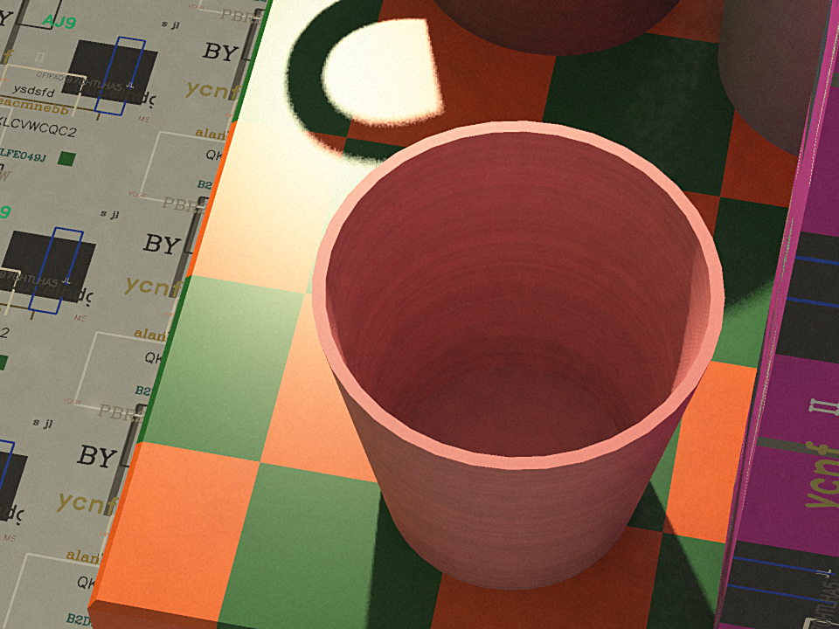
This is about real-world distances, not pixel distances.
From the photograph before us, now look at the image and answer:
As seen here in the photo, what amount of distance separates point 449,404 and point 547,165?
0.080 meters

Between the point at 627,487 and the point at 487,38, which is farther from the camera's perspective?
the point at 487,38

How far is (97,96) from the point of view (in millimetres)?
1782

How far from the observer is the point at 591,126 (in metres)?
0.698

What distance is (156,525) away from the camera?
636mm

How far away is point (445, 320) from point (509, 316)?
0.017 metres

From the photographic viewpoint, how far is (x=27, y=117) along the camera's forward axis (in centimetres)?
177.3

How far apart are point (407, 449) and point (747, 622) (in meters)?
0.085

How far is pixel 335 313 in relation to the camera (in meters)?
0.577

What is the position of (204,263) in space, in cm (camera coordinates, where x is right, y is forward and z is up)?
(-5.7, 67.6, 1.3)

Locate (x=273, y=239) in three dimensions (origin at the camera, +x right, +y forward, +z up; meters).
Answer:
(-0.039, 0.680, 0.020)

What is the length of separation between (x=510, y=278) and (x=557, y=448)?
0.151 feet

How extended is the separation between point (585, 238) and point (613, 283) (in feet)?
0.045

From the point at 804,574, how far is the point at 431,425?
0.135 meters

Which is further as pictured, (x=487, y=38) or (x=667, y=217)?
(x=487, y=38)

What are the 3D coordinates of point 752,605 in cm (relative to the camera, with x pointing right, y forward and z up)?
(7.2, 55.5, -6.3)

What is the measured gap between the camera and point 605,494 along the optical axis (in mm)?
574

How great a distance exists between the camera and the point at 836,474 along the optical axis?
1.642 feet

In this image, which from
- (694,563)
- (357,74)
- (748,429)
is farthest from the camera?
(357,74)

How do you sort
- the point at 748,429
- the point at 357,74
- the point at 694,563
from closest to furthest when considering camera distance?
the point at 748,429
the point at 694,563
the point at 357,74

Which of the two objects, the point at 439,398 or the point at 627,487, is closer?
the point at 627,487

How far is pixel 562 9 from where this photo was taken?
2.276 feet

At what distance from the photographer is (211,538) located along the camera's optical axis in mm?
634
